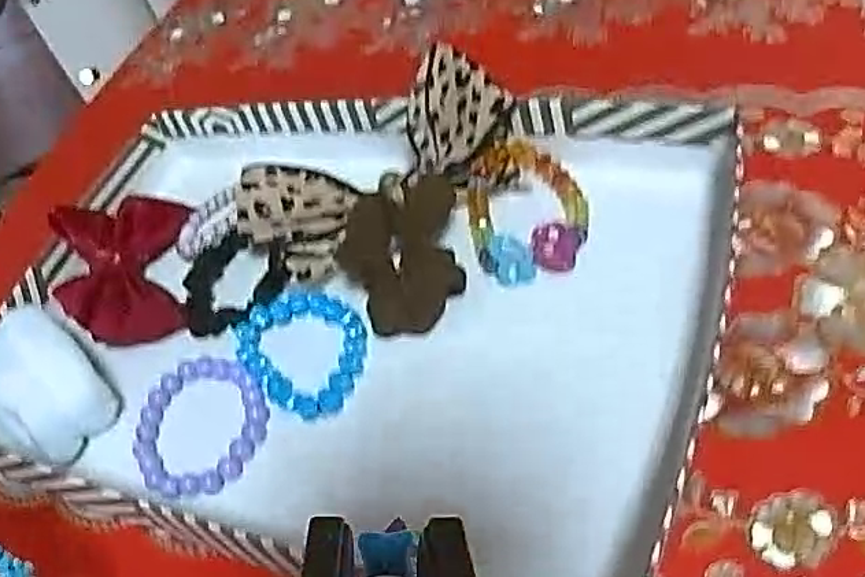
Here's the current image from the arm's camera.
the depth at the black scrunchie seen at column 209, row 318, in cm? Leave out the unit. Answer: 38.5
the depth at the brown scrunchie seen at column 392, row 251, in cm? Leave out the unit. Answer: 35.0
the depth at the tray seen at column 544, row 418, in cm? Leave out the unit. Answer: 29.9
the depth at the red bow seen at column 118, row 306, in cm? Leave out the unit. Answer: 39.2
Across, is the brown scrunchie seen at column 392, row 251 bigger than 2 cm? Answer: yes
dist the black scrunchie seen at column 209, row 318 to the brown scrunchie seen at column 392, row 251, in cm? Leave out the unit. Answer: 9.5
